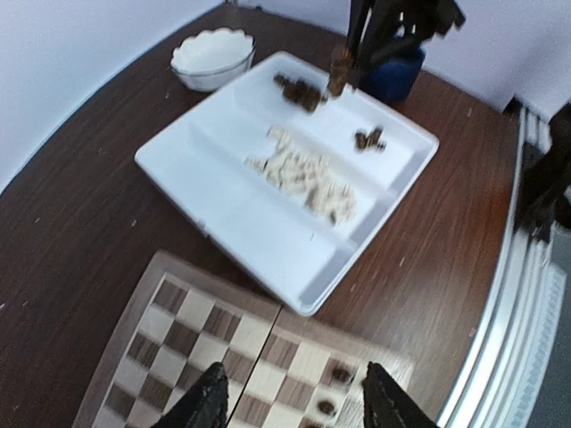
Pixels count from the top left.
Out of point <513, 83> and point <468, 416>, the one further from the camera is point <513, 83>.
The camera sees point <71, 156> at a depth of 14.9 inches.
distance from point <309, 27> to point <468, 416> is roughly 27.1 inches
